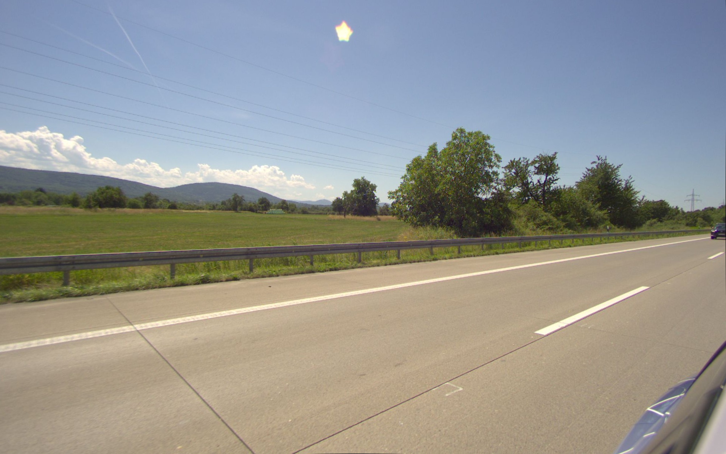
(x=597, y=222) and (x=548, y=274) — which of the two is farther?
(x=597, y=222)

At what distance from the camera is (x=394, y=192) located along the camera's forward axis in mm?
38694

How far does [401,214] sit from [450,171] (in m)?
6.80

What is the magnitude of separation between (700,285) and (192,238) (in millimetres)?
34547

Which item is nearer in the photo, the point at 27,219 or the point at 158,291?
the point at 158,291

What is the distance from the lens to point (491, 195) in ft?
119

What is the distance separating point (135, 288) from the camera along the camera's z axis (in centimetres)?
797

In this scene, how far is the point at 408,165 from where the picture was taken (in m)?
40.0

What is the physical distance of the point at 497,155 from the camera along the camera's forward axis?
33.8 metres

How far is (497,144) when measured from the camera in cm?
3607

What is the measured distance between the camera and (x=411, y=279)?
9437 millimetres

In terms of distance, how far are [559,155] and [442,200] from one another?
21.9m

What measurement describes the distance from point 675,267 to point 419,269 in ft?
28.5

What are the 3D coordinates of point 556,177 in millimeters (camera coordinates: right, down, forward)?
(25192, -5531, 47581)

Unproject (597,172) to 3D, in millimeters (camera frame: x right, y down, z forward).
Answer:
(41235, -8331, 64666)

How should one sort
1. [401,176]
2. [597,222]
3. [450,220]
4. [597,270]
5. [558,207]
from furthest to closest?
[597,222] > [558,207] > [401,176] > [450,220] > [597,270]

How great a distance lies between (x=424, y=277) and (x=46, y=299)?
26.4ft

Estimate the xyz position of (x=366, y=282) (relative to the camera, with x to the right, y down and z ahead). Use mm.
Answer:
(214, 1380, 9084)

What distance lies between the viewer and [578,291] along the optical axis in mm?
7987

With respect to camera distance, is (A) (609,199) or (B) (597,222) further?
(A) (609,199)

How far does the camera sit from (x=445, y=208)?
34938 millimetres

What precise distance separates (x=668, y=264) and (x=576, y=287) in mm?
7838

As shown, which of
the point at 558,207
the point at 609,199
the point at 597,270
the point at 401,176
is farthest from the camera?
the point at 609,199
